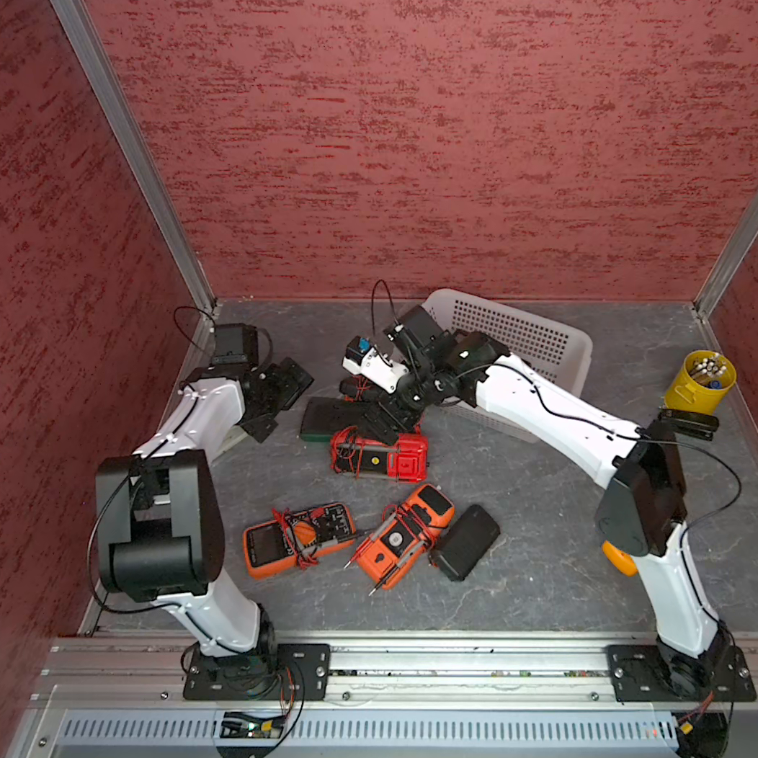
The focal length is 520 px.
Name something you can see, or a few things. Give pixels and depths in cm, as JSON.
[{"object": "black flat multimeter", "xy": [469, 537], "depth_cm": 85.6}, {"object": "orange grey multimeter", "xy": [282, 544], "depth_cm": 82.9}, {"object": "orange multimeter with probes", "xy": [404, 532], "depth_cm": 84.5}]
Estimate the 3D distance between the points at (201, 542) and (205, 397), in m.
0.192
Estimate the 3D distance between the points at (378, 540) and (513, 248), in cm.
67.0
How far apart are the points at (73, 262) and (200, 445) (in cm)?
48.6
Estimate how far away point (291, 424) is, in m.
1.021
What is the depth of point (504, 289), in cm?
125.0
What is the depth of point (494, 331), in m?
1.115
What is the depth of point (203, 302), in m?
1.245
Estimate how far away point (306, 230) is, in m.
1.118
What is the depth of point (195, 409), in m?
0.580
